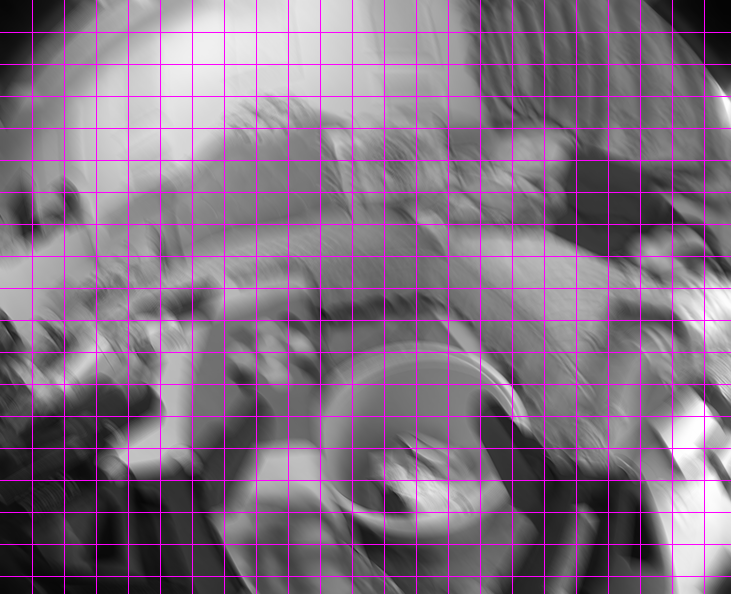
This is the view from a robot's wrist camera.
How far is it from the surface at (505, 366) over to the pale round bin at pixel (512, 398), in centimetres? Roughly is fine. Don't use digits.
Sixty-five centimetres
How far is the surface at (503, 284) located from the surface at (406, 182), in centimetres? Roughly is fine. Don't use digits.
Ninety-two centimetres
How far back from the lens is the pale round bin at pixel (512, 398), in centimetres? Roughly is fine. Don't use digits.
Thirty-one centimetres
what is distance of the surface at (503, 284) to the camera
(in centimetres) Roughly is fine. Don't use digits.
Seventy-six centimetres
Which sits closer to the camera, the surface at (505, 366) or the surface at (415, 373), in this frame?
The surface at (415, 373)
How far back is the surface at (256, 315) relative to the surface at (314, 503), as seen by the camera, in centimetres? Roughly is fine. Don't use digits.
Twenty-five centimetres
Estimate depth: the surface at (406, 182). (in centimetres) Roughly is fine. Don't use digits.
One hundred thirty-eight centimetres
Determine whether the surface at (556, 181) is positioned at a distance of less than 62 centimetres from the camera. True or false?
False
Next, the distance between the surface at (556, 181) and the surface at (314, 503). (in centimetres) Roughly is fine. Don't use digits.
One hundred twenty-seven centimetres
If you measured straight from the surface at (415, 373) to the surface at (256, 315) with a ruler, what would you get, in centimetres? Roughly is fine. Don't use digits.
Twenty-seven centimetres
